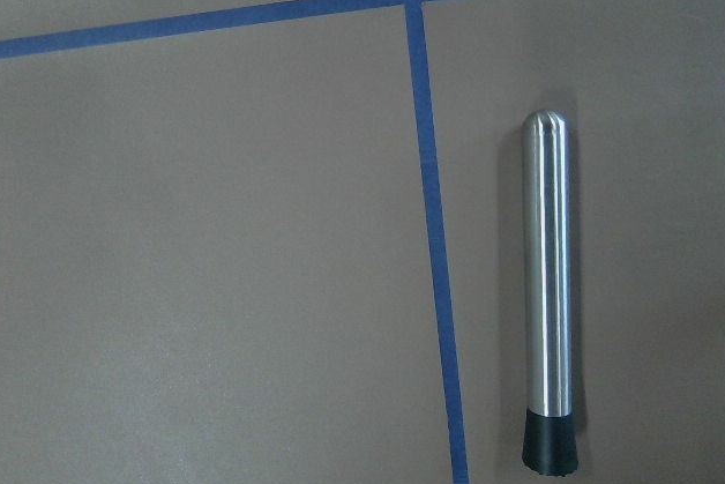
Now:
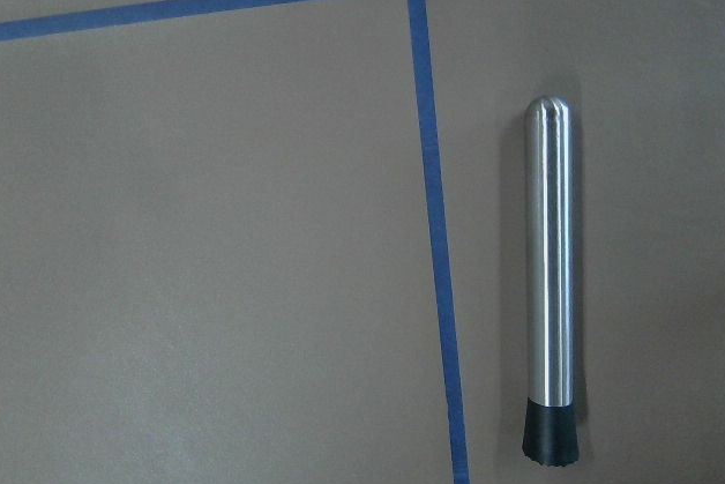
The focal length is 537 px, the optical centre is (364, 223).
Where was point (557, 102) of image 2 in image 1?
[553, 116]
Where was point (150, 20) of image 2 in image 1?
[153, 36]
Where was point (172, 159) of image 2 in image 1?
[174, 173]
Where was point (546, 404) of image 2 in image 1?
[545, 415]
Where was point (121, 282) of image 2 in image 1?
[124, 294]
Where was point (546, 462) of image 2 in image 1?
[546, 472]
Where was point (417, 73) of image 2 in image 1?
[415, 87]
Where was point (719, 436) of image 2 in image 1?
[718, 445]
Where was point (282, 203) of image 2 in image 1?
[283, 216]
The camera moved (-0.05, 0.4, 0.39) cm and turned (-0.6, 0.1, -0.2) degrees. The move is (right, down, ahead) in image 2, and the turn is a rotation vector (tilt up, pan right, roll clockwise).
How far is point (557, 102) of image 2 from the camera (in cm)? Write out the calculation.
In image 1: (553, 116)
Lens distortion: small
With the camera's turn undone = (553, 116) rotated by (0.6, -0.1, 0.2) degrees = (553, 111)
Parallax in y = 111 - 102 = 9 px, too small to triangulate
Depth by eye ~ 28.6 cm
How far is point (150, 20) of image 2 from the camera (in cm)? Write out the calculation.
In image 1: (153, 36)
Lens distortion: small
With the camera's turn undone = (153, 36) rotated by (0.6, -0.1, 0.2) degrees = (152, 29)
Parallax in y = 29 - 20 = 9 px, too small to triangulate
Depth by eye ~ 30.1 cm
